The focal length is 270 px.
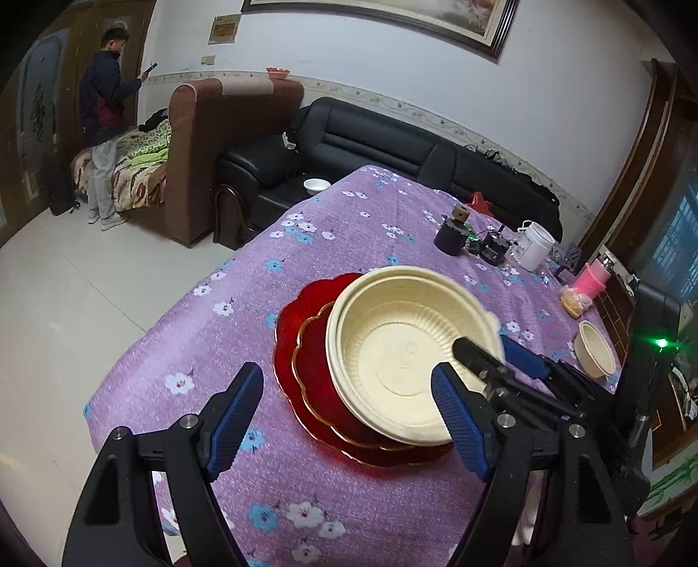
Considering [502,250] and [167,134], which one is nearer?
[502,250]

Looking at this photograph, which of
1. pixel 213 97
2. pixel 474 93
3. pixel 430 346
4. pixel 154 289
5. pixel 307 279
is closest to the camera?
pixel 430 346

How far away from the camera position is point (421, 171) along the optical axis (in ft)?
4.645

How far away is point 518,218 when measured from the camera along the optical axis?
140.2 cm

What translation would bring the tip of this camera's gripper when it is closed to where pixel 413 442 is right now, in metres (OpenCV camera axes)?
(0.042, 0.059, 0.017)

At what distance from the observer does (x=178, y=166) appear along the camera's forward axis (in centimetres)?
101.1

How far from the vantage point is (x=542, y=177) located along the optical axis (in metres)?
1.385

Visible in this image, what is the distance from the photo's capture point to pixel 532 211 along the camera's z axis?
1.364 meters

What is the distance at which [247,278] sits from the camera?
0.298 metres

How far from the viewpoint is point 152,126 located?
1570 mm

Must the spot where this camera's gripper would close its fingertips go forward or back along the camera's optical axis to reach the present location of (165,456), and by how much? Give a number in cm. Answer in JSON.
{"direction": "back", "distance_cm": 7.6}

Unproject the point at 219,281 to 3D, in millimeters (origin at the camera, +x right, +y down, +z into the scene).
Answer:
(-149, -15, 287)

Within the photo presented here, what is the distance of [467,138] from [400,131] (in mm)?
491

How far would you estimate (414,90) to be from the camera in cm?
134.0

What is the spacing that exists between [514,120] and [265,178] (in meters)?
1.610

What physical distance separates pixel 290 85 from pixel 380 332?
182.5 centimetres

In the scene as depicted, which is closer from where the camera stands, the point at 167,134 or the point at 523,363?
the point at 523,363

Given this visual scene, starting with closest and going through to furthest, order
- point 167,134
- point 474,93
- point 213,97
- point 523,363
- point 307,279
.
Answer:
point 523,363, point 307,279, point 213,97, point 474,93, point 167,134

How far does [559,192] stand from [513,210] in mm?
542

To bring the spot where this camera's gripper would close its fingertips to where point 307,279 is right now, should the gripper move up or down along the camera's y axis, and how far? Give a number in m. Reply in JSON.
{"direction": "up", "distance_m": 0.052}

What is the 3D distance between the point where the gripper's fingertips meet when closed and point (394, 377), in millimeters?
91

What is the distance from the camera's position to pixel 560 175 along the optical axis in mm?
1314

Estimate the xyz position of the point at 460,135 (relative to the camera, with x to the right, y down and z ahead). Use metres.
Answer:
(0.749, -1.045, 1.439)

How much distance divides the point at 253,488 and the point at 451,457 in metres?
0.185

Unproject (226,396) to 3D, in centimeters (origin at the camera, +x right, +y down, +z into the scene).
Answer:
(-4.5, 3.8, 8.7)

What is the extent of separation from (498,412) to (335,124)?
5.600 ft

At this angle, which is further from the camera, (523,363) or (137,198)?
(137,198)
